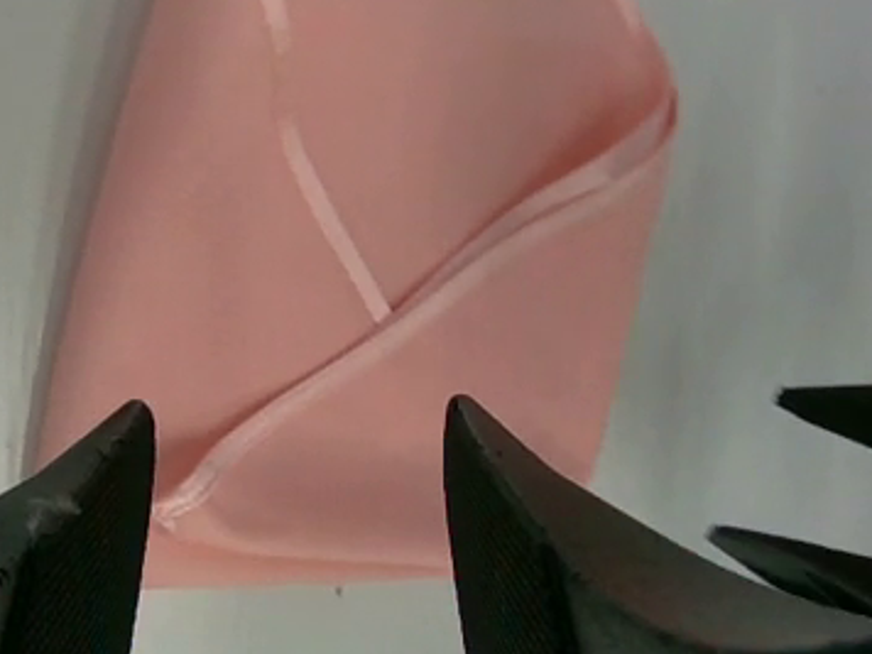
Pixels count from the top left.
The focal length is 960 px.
How far in front of the end effector tip, along its axis, is the pink cloth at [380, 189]? Answer: 0.167 meters
Sideways distance, fingertips to the pink cloth? Answer: 0.031 meters right
